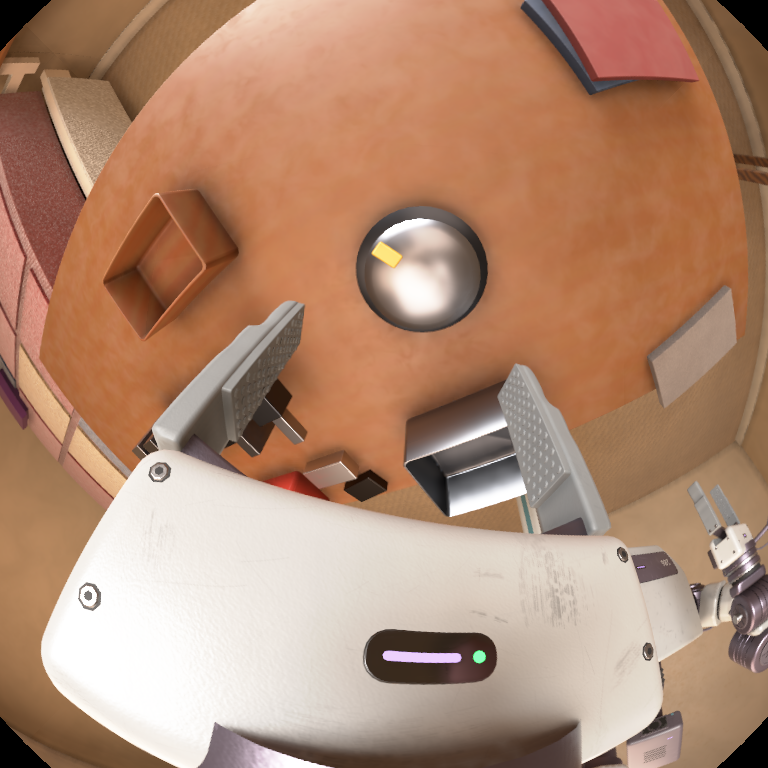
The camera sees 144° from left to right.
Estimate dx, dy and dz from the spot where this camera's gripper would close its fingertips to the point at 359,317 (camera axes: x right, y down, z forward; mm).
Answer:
(-43, -69, 237)

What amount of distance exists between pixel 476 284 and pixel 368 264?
0.116 m

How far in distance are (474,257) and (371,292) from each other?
0.379ft

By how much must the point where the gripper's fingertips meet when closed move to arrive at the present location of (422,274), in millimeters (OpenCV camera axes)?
(27, -96, 151)

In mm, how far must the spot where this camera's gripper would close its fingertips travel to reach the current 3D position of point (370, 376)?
288

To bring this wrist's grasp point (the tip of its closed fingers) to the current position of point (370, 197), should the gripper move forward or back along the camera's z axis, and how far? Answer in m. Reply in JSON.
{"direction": "forward", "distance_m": 0.152}

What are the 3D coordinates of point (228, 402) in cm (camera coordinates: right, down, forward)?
(-4.5, 0.5, 8.0)

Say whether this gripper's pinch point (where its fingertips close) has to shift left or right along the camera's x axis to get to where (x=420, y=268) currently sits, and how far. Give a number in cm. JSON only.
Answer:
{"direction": "right", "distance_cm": 2.5}

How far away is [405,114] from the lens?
237 mm

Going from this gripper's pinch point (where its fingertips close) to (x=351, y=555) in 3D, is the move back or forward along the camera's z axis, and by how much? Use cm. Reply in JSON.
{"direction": "back", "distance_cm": 10.5}

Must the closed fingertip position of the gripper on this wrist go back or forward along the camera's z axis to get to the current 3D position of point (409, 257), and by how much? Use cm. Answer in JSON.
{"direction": "forward", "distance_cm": 14.4}

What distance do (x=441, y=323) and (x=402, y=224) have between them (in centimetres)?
11.6

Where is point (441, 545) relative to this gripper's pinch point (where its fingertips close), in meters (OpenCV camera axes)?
(-0.003, 0.041, -0.101)

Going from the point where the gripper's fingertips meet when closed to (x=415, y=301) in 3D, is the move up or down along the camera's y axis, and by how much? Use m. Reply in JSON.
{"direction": "up", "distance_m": 0.072}

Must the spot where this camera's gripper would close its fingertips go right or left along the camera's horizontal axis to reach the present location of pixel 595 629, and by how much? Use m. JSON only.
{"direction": "right", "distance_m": 0.026}

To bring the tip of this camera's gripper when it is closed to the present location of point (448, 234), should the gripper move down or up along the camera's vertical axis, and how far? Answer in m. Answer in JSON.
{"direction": "up", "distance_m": 0.133}

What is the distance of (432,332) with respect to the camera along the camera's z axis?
385mm

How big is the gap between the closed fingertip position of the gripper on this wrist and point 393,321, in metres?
0.202

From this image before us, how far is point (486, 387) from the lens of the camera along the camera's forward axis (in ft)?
1.389

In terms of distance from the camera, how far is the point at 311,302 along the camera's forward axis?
37.5cm
